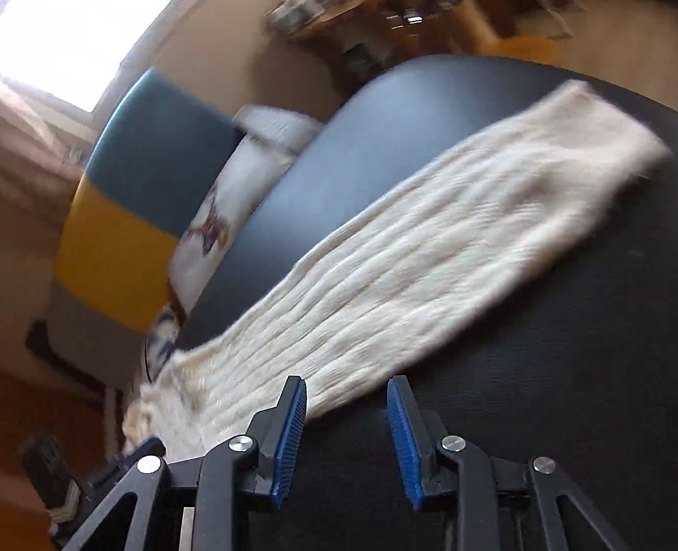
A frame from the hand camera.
Query: Judging by depth only, is pixel (x=221, y=134) nearer to the viewer than pixel (x=259, y=262)?
Result: Nope.
Query: Estimate the distance from the camera to pixel (x=305, y=288). Answer in a sentence.
Result: It's 24.4 cm away.
Query: Please report the distance between the lens and pixel (x=547, y=257). Answer in a sentence.
Result: That's 13.0 cm.
Query: how far away is pixel (x=266, y=113) from the camera in this shot
Tell me briefly.
Result: Roughly 58.8 cm.
Query: What's the distance to pixel (x=140, y=421) from the camera position? Answer in a sentence.
Result: I'd say 40.1 cm.
Query: If I'm looking through this camera, how far away is pixel (x=313, y=66)? Answer in a sentence.
Result: I'd say 99.7 cm.
Query: Using depth, how far is pixel (x=259, y=262) from pixel (x=140, y=421)? Tell me briefly.
Result: 36.6 cm
